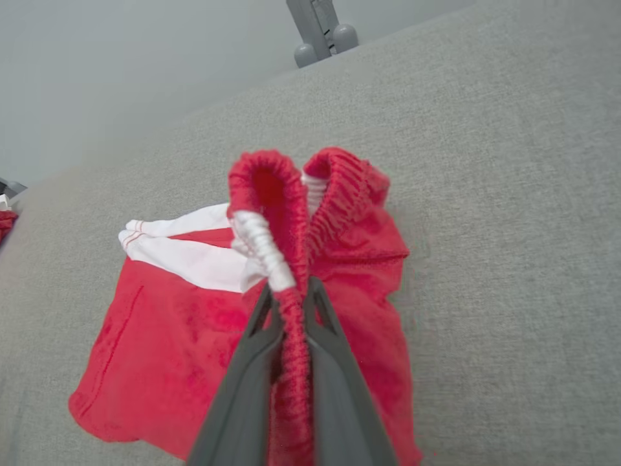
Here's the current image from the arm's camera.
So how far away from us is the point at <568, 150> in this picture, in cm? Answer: around 18.6 centimetres
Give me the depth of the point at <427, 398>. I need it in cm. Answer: around 15.1 centimetres
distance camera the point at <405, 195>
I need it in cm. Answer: around 20.7 centimetres
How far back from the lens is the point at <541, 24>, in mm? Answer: around 247 millimetres
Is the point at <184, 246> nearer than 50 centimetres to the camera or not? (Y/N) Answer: Y
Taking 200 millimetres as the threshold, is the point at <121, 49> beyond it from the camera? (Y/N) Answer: Y
